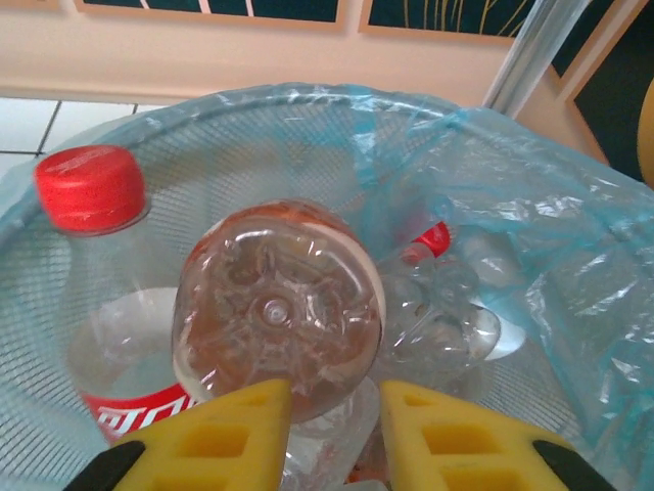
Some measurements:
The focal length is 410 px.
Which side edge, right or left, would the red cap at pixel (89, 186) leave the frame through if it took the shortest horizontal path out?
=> Left
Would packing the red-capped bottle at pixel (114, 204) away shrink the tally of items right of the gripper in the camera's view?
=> No
